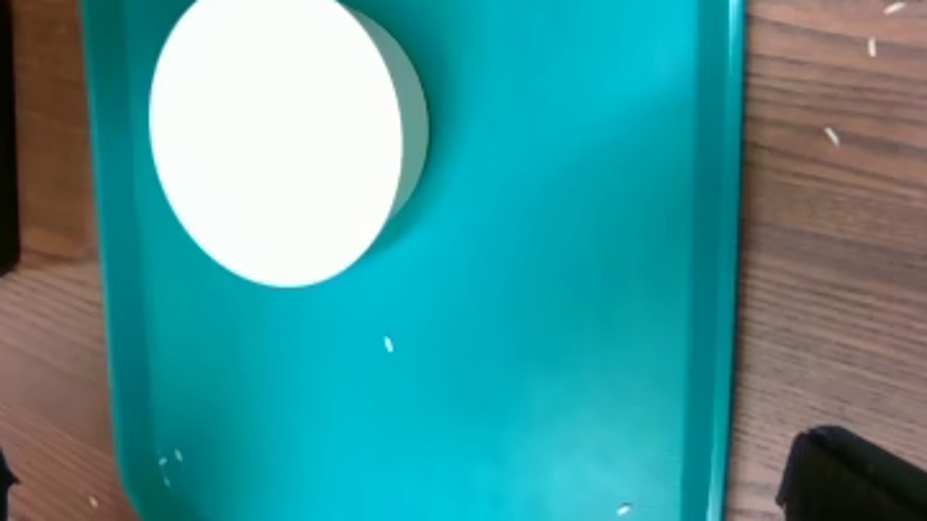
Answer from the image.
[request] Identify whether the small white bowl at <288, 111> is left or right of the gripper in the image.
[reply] Left
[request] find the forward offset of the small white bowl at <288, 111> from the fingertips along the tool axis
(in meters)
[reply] 0.223 meters
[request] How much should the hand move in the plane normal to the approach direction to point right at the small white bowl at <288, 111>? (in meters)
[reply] Left 0.041 meters, down 0.042 meters
